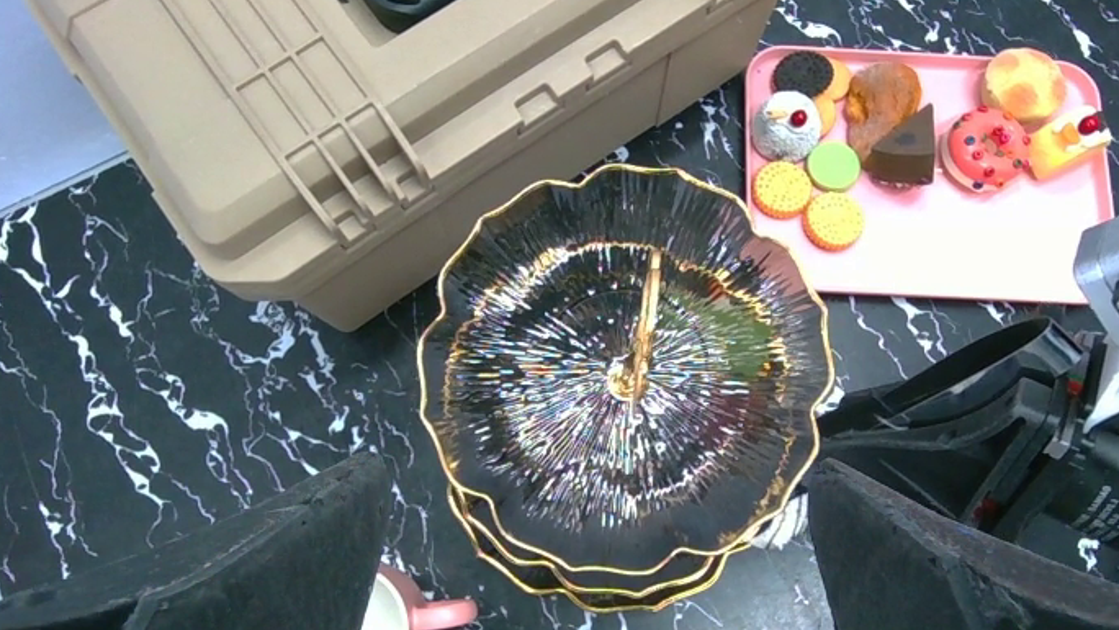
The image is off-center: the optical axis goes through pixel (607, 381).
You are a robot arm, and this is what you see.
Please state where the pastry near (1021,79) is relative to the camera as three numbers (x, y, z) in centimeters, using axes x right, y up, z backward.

(33.9, 24.7, -57.3)

